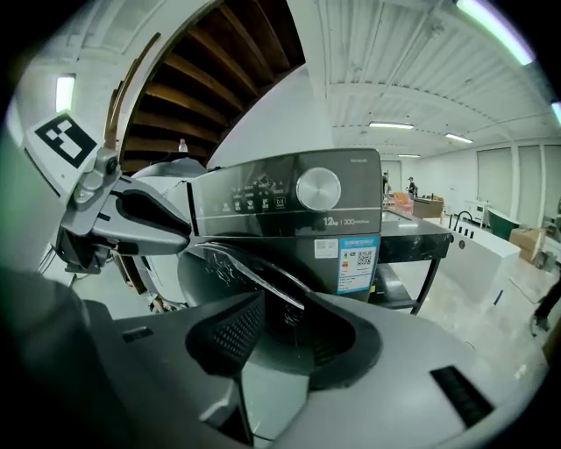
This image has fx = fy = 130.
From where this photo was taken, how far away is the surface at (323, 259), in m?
That's 0.228 m.
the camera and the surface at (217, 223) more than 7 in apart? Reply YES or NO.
YES.
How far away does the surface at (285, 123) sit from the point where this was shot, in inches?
It's 61.6 in away.
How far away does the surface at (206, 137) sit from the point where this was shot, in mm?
1513 mm.
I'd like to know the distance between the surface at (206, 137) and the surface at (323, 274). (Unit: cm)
Somewhere around 216.3 cm.
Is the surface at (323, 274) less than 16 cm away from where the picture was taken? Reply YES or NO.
NO.
